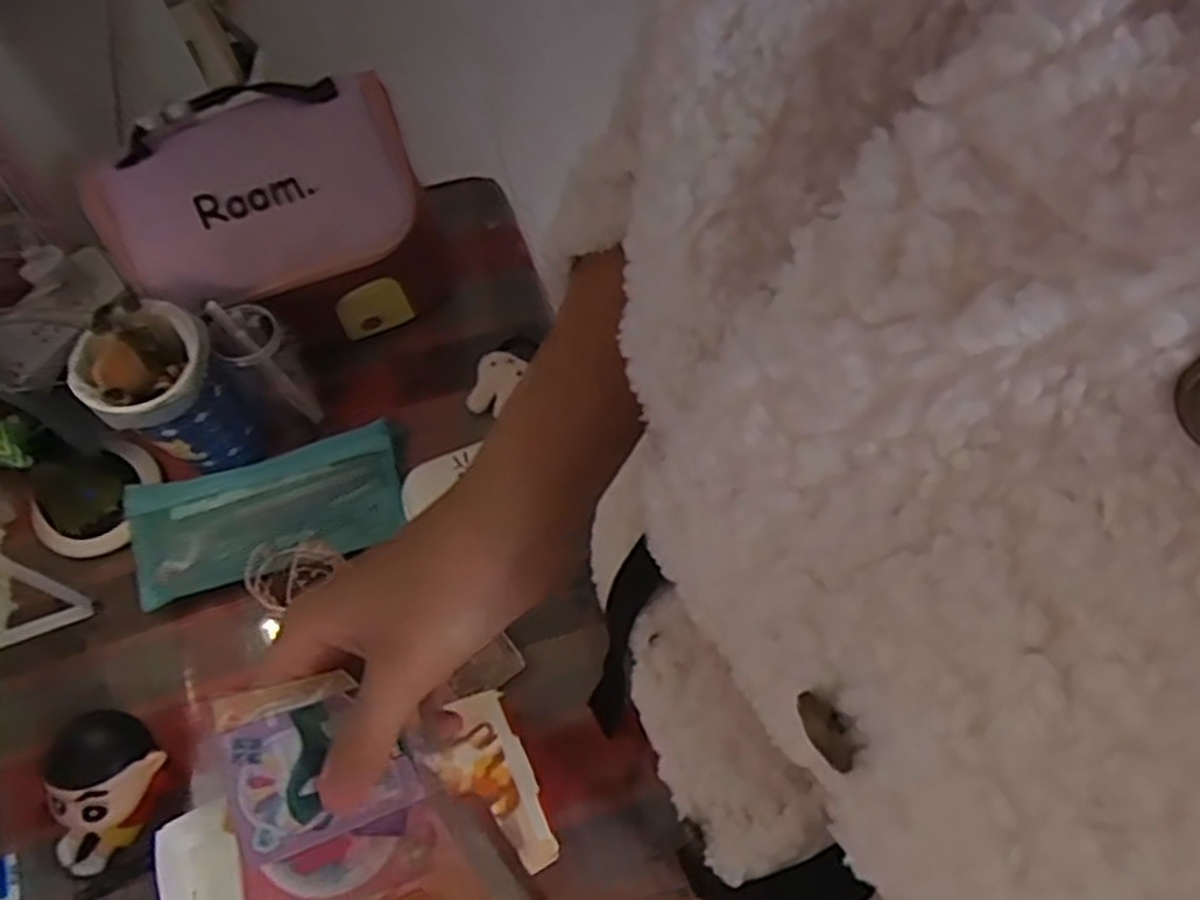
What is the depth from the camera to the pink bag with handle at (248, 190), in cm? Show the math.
Opposite edges: (100, 239), (405, 145)
True size parallel to the image plane ≈ 24.2 cm
Apparent size = √((405 - 100)² + (239 - 145)²) = 319 px
Focal length ≈ 820 px
Distance from the camera = focal length · true size / apparent size = 820 · 24.2 / 319 = 62.2 cm
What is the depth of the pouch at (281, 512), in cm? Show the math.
Opposite edges: (132, 552), (401, 478)
True size parallel to the image plane ≈ 22.0 cm
Apparent size = √((401 - 132)² + (552 - 478)²) = 279 px
Distance from the camera = focal length · true size / apparent size = 820 · 22.0 / 279 = 64.7 cm
